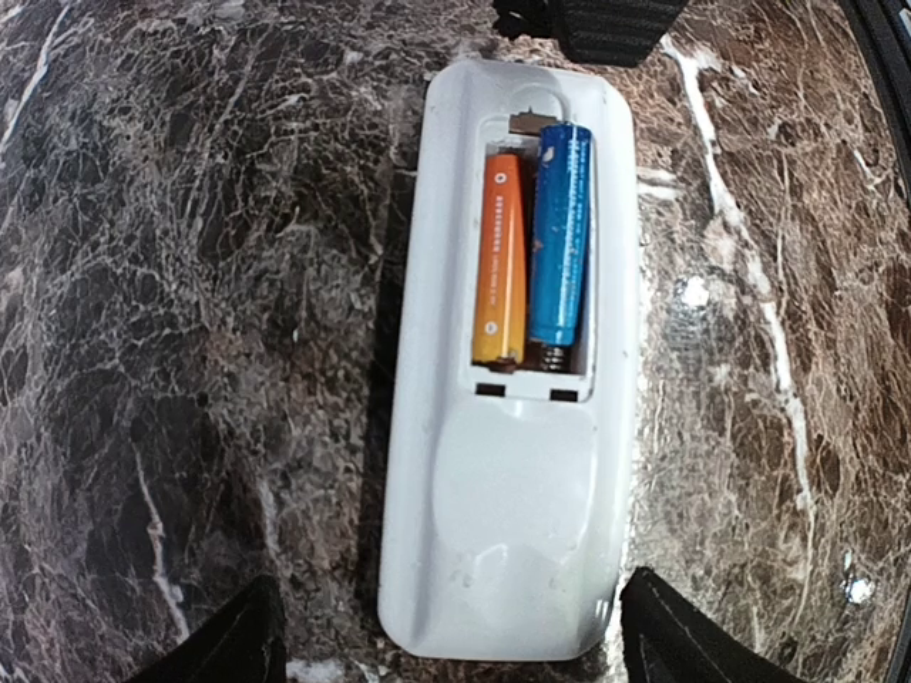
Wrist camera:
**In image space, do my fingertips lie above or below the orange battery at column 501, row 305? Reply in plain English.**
The fingertips appear below the orange battery at column 501, row 305 in the camera image.

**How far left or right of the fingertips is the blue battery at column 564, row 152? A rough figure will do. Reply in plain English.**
20 mm to the right, approximately.

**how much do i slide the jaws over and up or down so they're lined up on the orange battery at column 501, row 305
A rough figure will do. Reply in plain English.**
Adjust 8 mm to the right and 57 mm up.

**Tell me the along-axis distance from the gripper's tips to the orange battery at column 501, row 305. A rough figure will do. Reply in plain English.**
23 mm.

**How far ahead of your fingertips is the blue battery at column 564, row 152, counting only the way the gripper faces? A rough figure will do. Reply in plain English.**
Approx. 29 mm.

